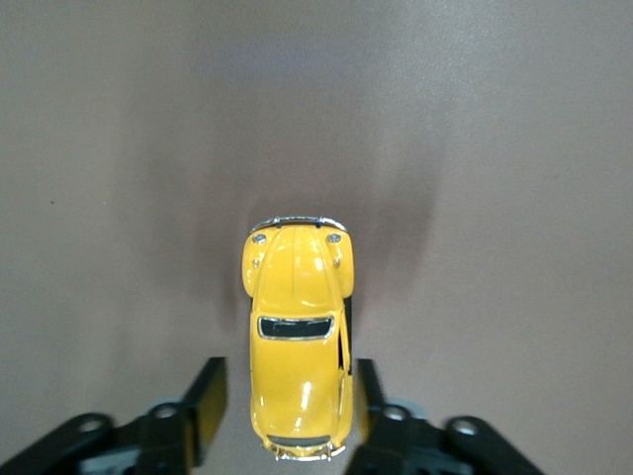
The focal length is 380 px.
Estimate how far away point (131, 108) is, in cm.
17.0
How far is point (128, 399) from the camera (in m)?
0.191
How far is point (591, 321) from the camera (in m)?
0.179
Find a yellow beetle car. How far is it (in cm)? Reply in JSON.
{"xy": [298, 259], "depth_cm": 15.4}
